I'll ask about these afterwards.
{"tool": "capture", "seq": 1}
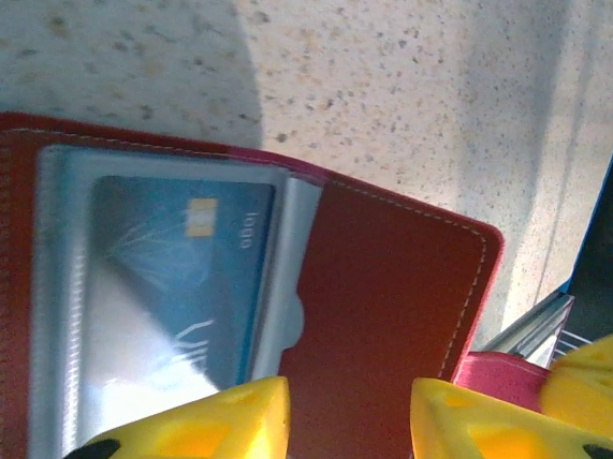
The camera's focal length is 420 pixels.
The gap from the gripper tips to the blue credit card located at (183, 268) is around 6 centimeters.
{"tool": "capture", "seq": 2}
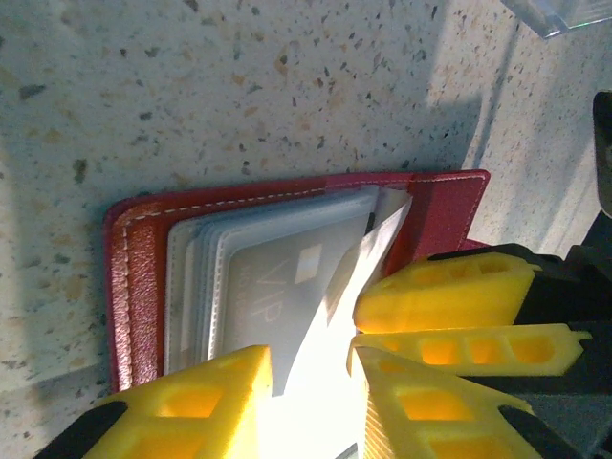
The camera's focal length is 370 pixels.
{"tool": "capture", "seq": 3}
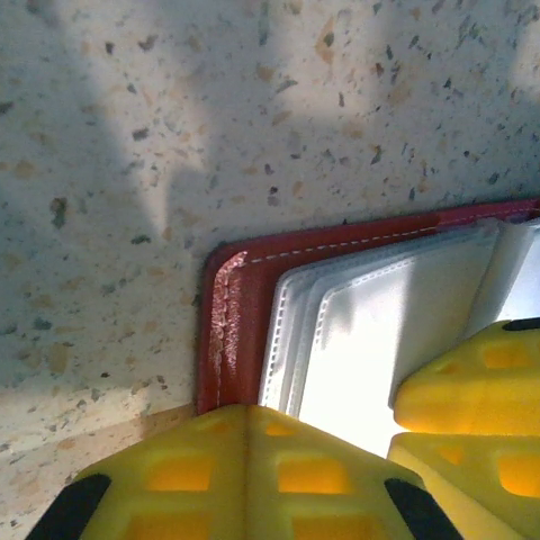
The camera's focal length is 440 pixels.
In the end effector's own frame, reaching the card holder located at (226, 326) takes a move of 0 centimeters to the left, 3 centimeters up and 0 centimeters forward.
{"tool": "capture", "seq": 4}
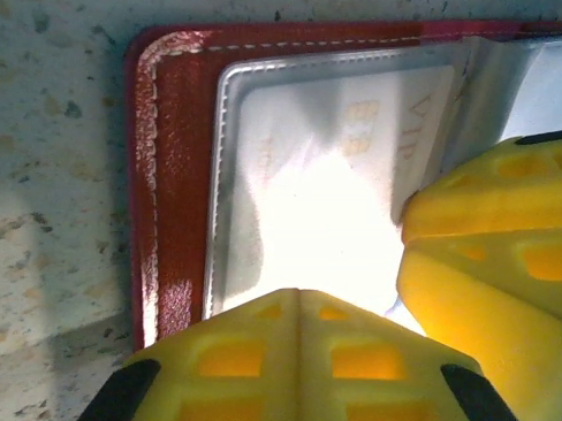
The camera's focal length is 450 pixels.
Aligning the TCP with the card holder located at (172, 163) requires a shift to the left.
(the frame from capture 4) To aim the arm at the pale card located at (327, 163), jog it 1 centimeter to the right and 3 centimeters up.
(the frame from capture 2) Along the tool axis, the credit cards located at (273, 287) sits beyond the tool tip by 1 centimeter.
